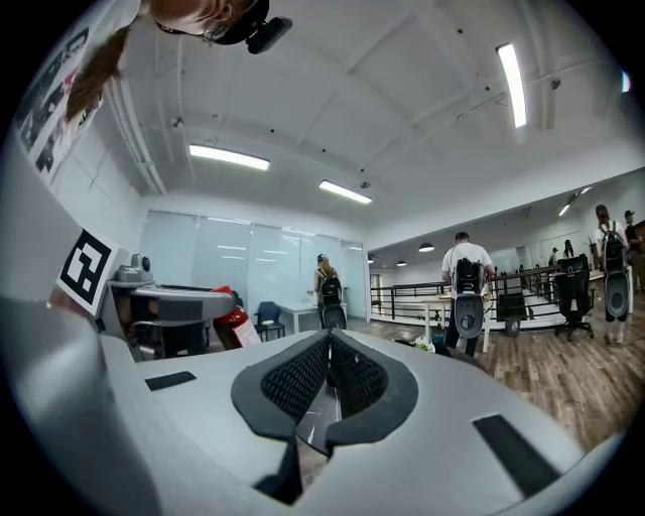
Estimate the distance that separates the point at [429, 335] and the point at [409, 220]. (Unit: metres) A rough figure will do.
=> 2.6 m
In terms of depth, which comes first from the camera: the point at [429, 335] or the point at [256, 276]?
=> the point at [429, 335]
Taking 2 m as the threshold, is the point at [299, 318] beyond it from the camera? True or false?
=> true
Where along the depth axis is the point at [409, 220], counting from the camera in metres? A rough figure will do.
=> 3.5 m
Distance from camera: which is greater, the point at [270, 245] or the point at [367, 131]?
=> the point at [270, 245]
